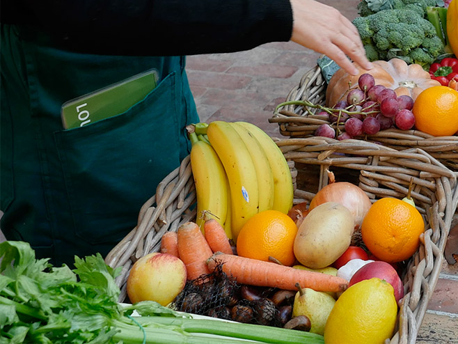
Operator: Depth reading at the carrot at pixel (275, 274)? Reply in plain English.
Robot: Its depth is about 1.33 meters.
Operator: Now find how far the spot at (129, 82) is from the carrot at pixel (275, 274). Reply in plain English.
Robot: Around 0.35 meters, point to point.
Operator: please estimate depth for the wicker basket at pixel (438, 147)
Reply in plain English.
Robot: 1.52 meters from the camera.
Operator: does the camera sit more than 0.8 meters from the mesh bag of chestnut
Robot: yes
